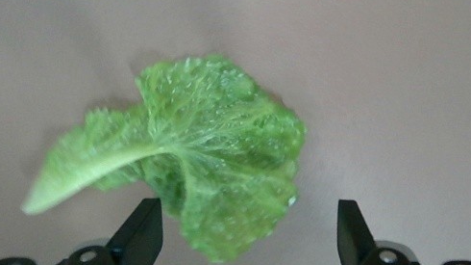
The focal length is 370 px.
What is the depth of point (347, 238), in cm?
13.0
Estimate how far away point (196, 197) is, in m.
0.233
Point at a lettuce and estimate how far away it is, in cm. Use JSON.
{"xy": [210, 142], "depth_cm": 24.0}
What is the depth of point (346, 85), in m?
0.260
